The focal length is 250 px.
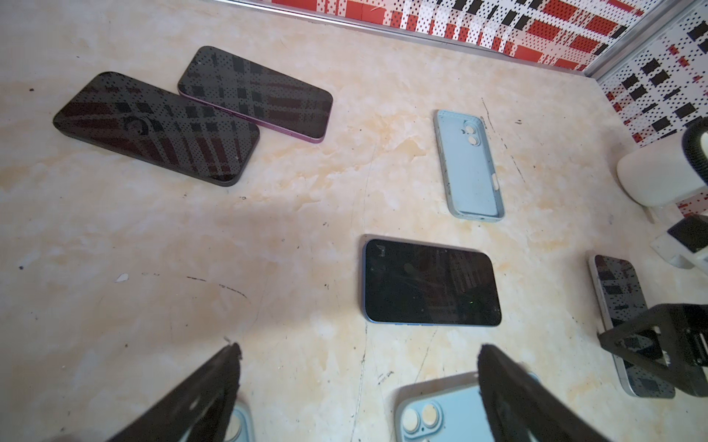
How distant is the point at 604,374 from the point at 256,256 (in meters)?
0.38

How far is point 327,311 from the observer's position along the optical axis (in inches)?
8.40

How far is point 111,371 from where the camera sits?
16.2cm

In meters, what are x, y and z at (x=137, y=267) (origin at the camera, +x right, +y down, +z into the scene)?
(-0.167, 0.035, 0.186)

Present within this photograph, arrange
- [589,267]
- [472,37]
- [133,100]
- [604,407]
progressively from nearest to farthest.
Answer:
[133,100] → [604,407] → [589,267] → [472,37]

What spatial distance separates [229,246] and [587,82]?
735 millimetres

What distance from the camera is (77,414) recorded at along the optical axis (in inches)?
5.95

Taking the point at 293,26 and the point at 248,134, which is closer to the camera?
the point at 248,134

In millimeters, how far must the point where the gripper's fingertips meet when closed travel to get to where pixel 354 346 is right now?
125

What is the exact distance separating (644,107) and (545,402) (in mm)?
755

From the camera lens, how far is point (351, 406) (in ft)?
0.63

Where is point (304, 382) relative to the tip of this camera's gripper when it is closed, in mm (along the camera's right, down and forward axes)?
(-41, 66, 95)

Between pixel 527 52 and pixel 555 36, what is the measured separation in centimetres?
5.2

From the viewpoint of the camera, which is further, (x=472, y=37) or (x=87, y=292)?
(x=472, y=37)

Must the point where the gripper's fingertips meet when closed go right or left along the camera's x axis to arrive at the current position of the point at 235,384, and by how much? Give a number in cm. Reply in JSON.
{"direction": "left", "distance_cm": 4.5}

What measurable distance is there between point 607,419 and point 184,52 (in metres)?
0.56

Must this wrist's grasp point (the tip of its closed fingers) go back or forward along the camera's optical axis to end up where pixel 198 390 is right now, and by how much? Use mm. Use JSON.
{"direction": "back", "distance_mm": 25}

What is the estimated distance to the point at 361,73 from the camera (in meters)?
0.34

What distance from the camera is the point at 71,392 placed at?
15.4 centimetres

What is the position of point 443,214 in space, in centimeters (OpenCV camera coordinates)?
(9.7, -0.4, 28.7)

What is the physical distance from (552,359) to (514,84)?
1.334 ft

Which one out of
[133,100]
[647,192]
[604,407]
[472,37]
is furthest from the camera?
[472,37]

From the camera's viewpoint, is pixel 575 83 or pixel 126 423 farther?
pixel 575 83

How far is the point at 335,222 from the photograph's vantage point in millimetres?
245

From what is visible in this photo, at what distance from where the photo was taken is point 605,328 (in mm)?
292

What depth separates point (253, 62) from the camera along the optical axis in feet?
0.95

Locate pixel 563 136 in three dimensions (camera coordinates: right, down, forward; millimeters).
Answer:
(343, -129, 419)
